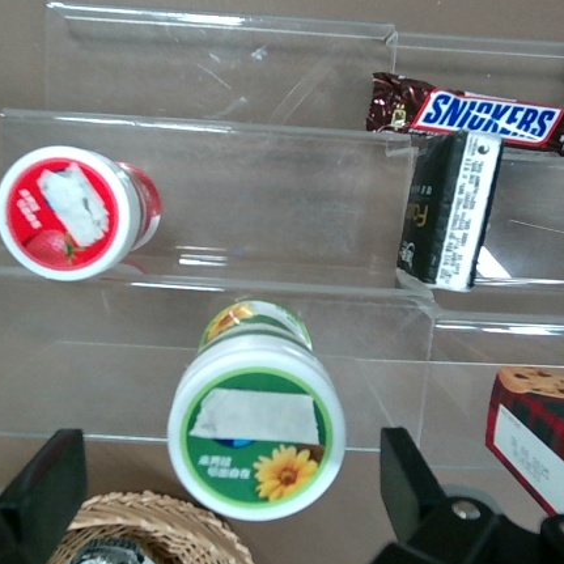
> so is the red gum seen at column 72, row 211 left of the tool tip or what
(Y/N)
Y
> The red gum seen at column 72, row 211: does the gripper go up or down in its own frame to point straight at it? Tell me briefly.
Move the gripper up.
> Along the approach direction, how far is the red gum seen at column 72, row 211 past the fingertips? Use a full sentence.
Projected onto the approach axis, the distance from the fingertips to the red gum seen at column 72, row 211 comes to 5.5 cm.
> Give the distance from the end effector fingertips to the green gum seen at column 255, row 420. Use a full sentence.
The distance separating the green gum seen at column 255, row 420 from the fingertips is 1.0 cm.
